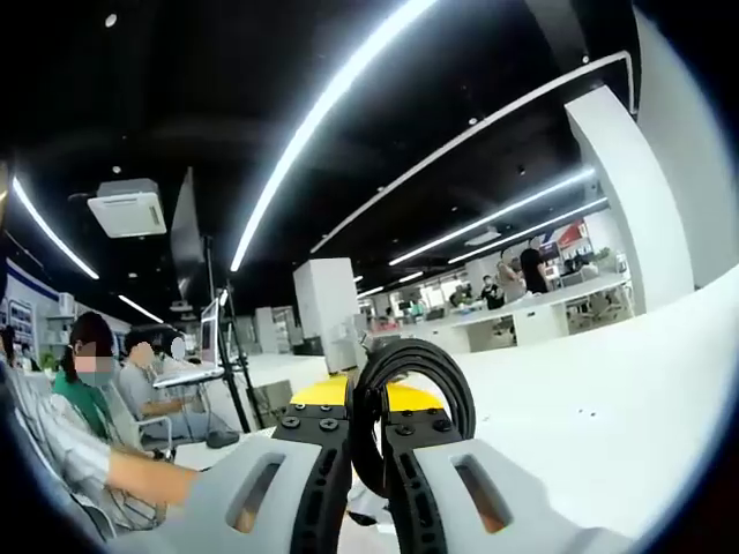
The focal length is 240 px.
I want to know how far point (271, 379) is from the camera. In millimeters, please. 1868 mm.
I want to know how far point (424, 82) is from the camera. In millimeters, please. 1619 mm.
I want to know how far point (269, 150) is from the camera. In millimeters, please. 2157 mm.
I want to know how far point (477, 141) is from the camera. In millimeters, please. 2419 mm.
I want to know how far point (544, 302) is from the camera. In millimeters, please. 1840 mm.
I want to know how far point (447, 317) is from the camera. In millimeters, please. 3643 mm.
